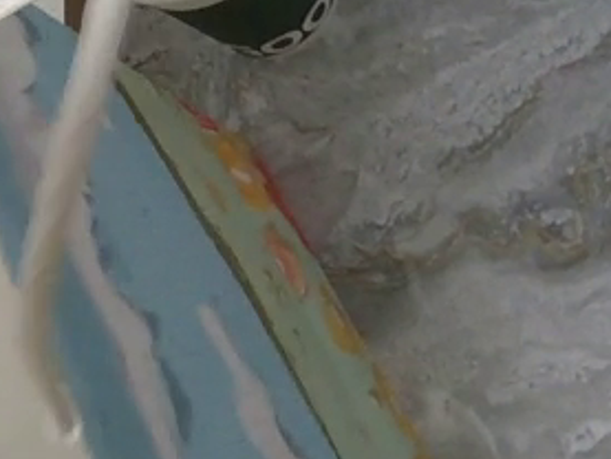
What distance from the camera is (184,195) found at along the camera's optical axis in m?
0.264

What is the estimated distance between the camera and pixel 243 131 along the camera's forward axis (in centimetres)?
41.7

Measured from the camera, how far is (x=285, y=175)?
1.337ft

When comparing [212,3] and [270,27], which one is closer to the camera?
[212,3]

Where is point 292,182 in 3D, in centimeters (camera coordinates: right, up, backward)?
(-0.7, 2.2, -40.6)

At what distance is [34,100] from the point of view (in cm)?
19.7

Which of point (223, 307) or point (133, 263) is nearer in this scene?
point (133, 263)

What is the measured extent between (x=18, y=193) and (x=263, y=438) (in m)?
0.093

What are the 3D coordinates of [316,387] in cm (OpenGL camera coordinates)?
(0.3, -4.9, -27.6)

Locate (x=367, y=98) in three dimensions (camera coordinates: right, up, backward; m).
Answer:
(0.027, 0.060, -0.401)

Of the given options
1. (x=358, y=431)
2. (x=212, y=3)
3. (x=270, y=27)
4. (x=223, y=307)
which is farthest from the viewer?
(x=270, y=27)

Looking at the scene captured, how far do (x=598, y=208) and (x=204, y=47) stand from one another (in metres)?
0.197

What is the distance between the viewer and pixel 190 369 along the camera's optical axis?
7.76 inches

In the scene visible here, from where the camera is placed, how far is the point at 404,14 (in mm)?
401

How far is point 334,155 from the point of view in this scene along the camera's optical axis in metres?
0.402

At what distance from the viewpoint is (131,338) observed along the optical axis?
18.0 cm

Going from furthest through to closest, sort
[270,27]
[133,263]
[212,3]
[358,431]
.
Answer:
1. [270,27]
2. [212,3]
3. [358,431]
4. [133,263]

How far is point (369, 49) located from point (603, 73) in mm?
98

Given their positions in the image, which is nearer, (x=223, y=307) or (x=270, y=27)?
(x=223, y=307)

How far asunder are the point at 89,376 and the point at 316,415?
0.386ft

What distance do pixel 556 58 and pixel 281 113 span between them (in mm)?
121

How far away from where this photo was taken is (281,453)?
21.6cm

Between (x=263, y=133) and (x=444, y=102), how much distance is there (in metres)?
0.084
